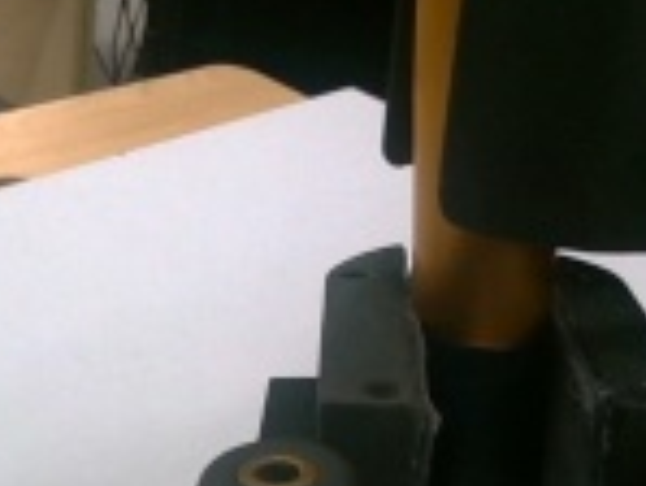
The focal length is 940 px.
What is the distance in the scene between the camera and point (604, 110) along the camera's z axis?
0.071 meters

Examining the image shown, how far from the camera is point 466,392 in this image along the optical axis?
91mm

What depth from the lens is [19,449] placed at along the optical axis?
29.5 cm

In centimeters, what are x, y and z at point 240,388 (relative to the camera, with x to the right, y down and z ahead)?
(-2.9, 5.3, 33.9)

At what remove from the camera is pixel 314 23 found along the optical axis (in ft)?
4.276

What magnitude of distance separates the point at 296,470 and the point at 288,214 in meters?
0.388

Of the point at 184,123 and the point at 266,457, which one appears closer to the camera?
the point at 266,457

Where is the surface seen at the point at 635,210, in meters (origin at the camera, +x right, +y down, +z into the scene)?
(0.026, -0.003, 0.076)

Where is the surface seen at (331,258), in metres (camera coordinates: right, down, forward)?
(0.005, 0.008, 0.432)

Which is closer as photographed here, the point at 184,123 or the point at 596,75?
the point at 596,75

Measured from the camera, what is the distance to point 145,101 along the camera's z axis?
1.942 ft

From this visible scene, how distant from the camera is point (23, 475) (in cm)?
28.5

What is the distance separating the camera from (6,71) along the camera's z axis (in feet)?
6.819

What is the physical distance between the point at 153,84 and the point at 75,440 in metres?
0.356

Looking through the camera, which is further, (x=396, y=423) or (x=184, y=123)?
(x=184, y=123)

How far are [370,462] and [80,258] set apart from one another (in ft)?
1.096

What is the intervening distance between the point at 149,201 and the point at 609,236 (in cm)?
38.4

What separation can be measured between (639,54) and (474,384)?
3.5 cm

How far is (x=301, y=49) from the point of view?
1.340 meters

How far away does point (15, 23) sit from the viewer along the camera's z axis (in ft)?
6.551

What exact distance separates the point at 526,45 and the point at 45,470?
25.4 centimetres
